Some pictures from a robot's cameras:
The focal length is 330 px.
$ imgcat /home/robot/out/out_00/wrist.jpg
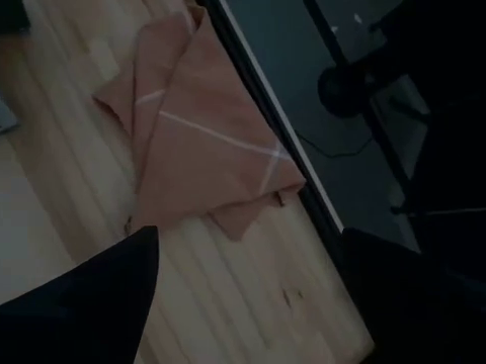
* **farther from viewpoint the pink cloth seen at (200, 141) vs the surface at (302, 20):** the surface at (302, 20)
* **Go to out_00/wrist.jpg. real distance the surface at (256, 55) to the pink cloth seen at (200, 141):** 1195 millimetres
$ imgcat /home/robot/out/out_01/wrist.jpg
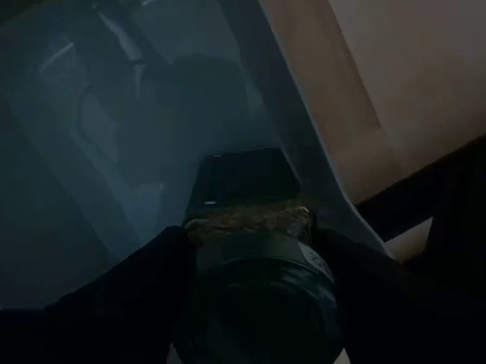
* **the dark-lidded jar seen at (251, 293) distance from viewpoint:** 78 millimetres
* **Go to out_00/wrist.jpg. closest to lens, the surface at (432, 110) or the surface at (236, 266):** the surface at (236, 266)
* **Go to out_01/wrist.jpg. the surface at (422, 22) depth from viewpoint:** 185 millimetres
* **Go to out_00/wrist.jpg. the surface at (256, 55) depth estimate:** 1459 millimetres
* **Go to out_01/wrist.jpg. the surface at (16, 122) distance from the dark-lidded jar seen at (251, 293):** 167 millimetres
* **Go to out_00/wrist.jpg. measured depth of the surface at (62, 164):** 342 millimetres
